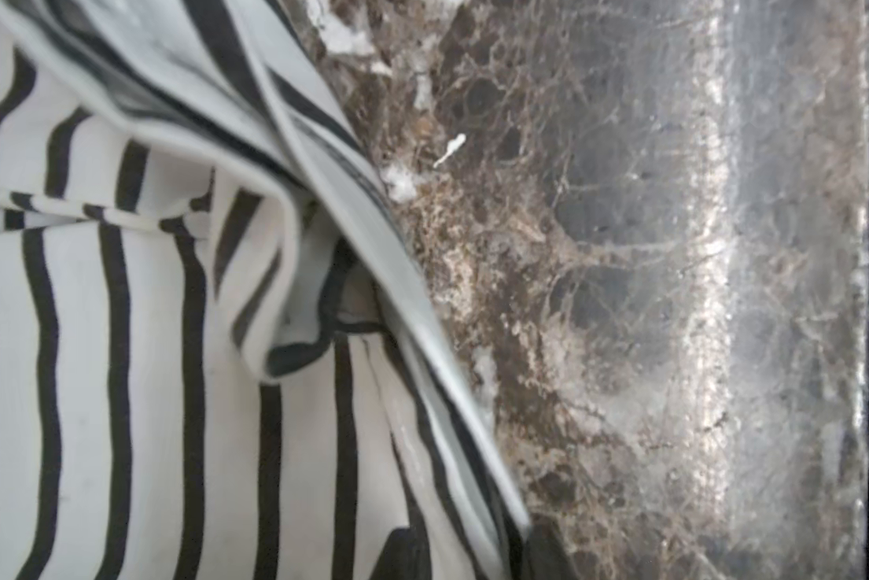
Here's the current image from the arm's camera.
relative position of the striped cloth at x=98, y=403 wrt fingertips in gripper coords 8.6 cm to the left; 0.5 cm up; 3.1 cm forward
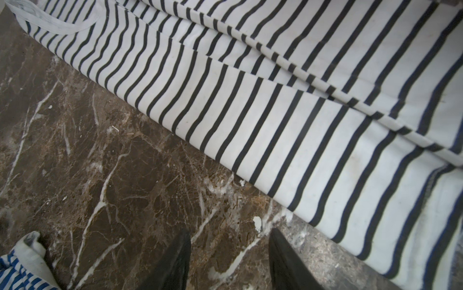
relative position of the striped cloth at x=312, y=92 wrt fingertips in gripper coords 7.5 cm to the right; 6.1 cm up; 8.9 cm forward
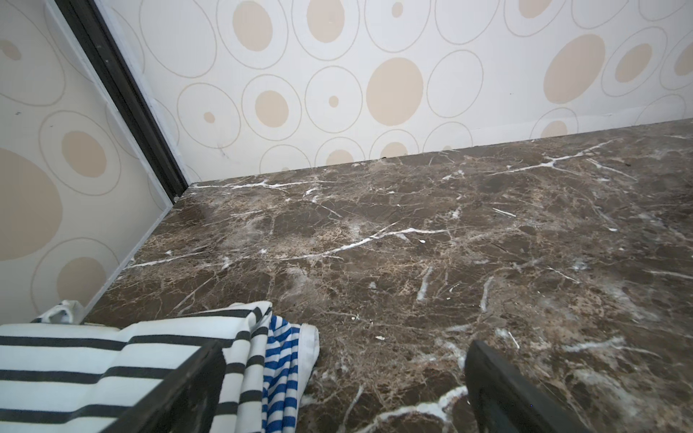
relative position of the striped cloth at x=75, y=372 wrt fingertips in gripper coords 16.7 cm to the left; 6.1 cm down; 3.1 cm forward
